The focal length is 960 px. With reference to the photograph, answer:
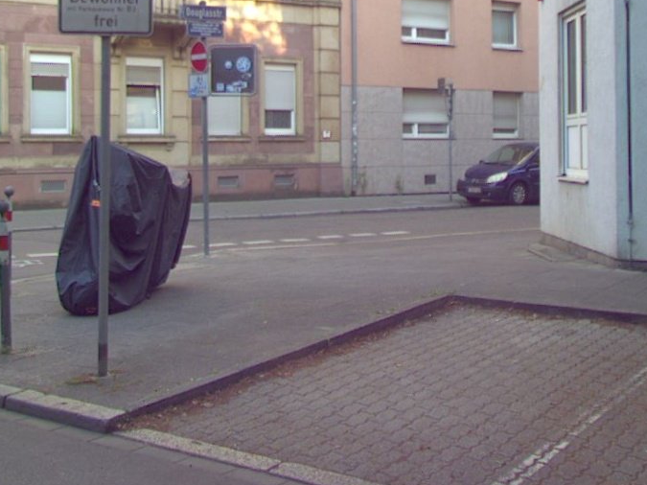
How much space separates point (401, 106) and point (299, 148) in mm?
3526

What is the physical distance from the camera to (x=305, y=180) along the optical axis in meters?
25.4

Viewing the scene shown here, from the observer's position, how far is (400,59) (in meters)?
26.8

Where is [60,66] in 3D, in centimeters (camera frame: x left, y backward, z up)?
(606, -2166, 394)

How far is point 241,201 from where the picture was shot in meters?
24.3

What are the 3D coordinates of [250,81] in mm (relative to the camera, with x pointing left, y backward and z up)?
(954, -12473, 2061)

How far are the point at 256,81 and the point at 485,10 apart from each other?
700 inches

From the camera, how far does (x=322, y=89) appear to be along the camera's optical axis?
83.5 ft

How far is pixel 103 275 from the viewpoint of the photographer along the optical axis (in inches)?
320

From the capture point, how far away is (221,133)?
24.2 meters

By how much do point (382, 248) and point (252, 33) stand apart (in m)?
11.8

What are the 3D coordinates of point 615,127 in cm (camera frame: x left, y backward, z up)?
(-311, -1017, 120)

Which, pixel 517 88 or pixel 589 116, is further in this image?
pixel 517 88

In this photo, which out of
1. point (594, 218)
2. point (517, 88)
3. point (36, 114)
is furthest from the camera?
point (517, 88)

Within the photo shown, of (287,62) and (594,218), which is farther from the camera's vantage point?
(287,62)

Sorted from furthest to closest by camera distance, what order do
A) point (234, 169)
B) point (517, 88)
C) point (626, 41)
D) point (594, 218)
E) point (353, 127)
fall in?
point (517, 88) > point (353, 127) > point (234, 169) > point (594, 218) > point (626, 41)

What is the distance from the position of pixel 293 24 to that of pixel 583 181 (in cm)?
1498

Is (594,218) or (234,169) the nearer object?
(594,218)

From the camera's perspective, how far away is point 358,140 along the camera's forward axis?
26249 mm

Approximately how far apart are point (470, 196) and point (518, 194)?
1258 mm

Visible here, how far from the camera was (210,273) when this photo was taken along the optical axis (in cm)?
1128

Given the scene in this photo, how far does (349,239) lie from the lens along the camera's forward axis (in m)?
16.4

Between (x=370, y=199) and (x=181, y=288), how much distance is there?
16.7 metres
